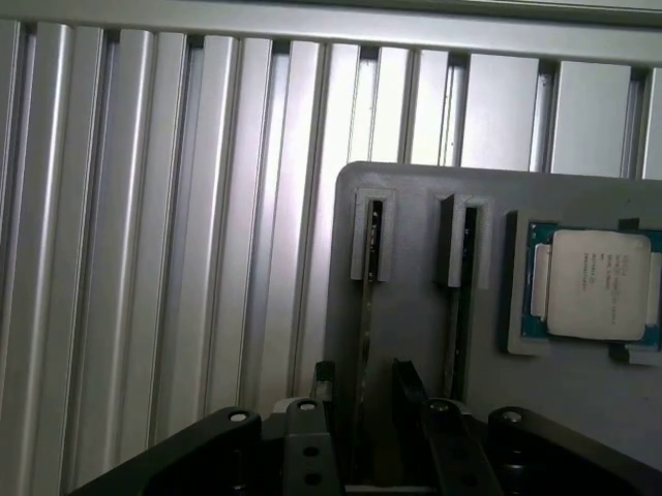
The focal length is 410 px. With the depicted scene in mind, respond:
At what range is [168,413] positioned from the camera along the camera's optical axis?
0.187 m

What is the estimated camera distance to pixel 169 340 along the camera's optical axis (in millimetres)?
188

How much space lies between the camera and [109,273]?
0.188 metres

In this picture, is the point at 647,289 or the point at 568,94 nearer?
the point at 647,289

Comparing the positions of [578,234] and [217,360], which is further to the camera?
[217,360]

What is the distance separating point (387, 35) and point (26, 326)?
21.5 centimetres

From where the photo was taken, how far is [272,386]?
18.4 cm

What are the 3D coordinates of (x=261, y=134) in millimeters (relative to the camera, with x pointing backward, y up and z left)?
(-186, 54, 32)

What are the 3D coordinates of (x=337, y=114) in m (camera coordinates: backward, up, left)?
(-0.184, 0.063, -0.003)

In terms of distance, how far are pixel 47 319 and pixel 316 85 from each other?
0.546 feet

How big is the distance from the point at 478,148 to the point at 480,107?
18 millimetres

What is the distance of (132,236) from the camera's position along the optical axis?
7.43 inches

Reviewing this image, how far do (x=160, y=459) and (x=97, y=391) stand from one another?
13.2 centimetres

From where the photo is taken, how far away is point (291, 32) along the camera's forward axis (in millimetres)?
184

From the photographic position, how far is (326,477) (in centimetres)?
7.6

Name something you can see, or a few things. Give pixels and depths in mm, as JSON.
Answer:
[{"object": "grey holder plate", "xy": [415, 195], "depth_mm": 174}, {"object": "loose processor", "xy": [595, 284], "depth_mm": 156}, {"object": "ram", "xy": [363, 320], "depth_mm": 154}]

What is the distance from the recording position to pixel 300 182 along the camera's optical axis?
0.605ft
